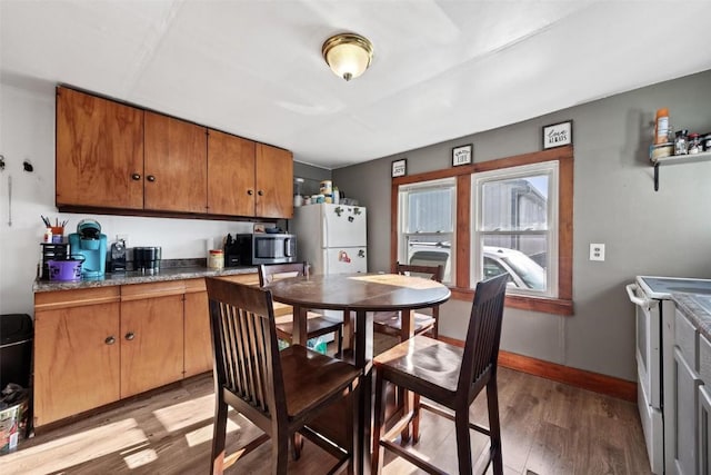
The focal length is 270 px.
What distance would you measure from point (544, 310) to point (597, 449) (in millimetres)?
1065

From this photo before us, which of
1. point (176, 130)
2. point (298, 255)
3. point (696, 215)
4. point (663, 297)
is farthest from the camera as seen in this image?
point (298, 255)

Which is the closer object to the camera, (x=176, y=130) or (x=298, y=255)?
(x=176, y=130)

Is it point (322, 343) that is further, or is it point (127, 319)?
point (322, 343)

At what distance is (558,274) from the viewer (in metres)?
2.39

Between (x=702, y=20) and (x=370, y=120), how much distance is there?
1981 mm

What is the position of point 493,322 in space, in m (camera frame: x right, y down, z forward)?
(0.62, 0.38, 1.24)

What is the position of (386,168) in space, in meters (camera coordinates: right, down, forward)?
(0.40, -0.91, 3.63)

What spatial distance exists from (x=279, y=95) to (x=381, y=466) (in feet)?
7.91

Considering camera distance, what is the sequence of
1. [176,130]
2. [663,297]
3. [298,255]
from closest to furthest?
[663,297]
[176,130]
[298,255]

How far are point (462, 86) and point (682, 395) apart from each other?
2038 mm

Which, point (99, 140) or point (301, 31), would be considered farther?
point (99, 140)

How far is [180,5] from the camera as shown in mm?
1287

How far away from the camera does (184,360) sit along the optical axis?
227 cm

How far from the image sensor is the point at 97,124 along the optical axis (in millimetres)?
2100

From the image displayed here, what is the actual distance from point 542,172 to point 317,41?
87.3 inches

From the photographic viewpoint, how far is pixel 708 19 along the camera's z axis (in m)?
1.39

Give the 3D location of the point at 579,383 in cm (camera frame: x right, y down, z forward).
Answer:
(184, 119, 225)

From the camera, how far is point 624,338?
82.3 inches

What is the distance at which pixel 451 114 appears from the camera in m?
2.39

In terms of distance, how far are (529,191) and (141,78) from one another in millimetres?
3273

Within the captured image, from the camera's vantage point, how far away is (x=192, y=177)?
2594 mm

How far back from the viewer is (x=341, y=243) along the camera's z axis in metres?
3.38
